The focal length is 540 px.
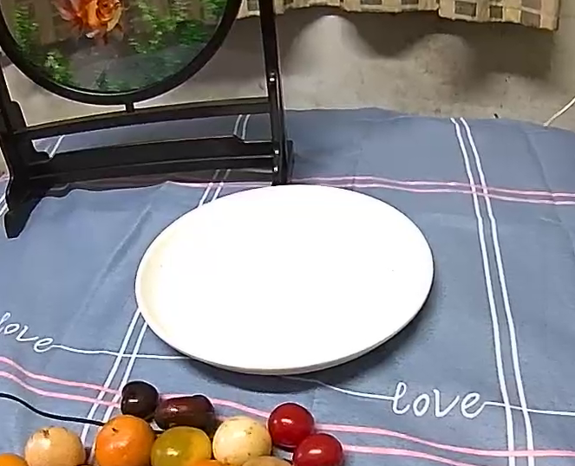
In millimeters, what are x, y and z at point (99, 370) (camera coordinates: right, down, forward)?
(-157, 110, 412)

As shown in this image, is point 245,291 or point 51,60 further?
point 51,60

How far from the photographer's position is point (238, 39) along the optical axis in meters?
1.192

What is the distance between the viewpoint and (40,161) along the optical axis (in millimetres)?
649

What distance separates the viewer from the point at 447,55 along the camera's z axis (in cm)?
112.1

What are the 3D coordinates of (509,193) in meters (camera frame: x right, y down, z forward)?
(0.242, -0.051, 0.550)

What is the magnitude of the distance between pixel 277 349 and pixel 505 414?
17.9 centimetres

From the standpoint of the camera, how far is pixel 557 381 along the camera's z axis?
13.79 inches

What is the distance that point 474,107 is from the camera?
1.177 meters

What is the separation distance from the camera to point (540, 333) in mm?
391

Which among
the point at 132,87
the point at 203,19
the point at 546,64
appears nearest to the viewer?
the point at 203,19

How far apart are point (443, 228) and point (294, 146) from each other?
25.3 centimetres

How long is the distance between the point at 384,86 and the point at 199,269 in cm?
85.8

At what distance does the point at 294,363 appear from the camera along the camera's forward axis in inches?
14.05

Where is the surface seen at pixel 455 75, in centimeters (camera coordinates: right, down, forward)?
(37.9, -37.2, 114.7)

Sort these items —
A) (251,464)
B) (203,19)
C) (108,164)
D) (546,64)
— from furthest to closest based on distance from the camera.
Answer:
(546,64)
(108,164)
(203,19)
(251,464)

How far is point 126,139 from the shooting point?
77.5cm

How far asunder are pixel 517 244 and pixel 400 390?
208 mm

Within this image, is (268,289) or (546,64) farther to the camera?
(546,64)

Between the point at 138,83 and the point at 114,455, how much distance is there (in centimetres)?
42.0

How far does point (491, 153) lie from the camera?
24.59 inches

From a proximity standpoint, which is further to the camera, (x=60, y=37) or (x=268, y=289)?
(x=60, y=37)

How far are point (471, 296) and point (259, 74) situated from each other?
0.941m
